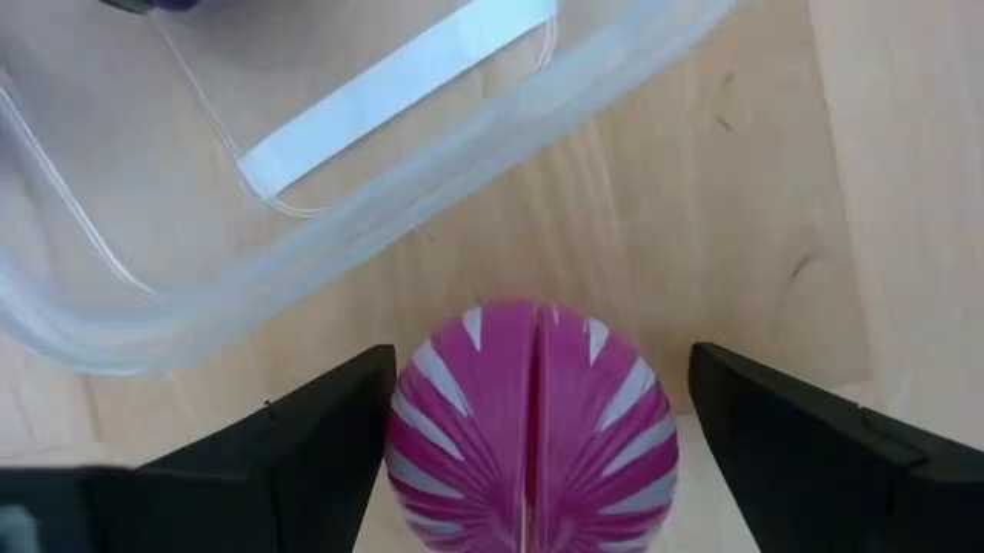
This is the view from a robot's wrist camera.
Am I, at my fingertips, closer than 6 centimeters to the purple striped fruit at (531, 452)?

Yes.

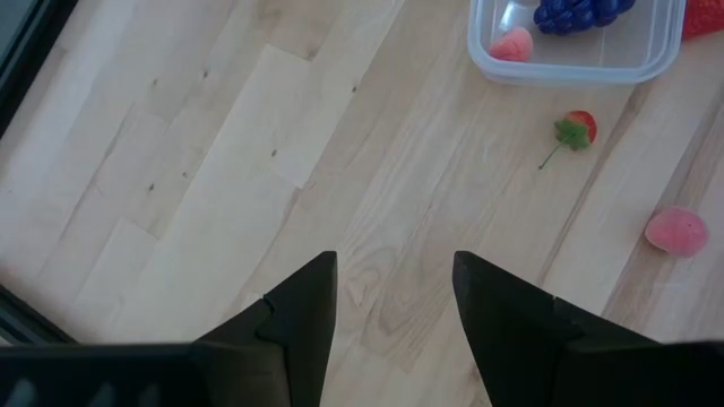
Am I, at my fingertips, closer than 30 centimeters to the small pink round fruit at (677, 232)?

Yes.

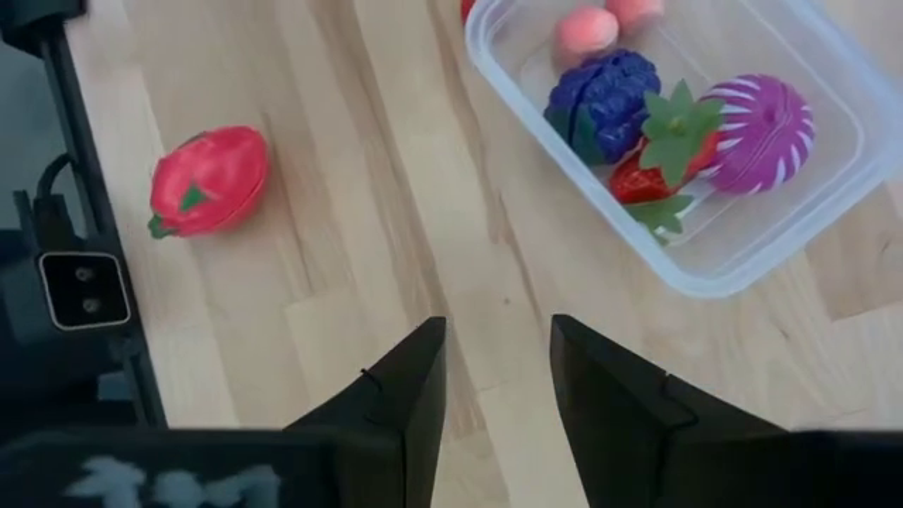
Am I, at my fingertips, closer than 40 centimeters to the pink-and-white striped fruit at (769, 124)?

Yes.

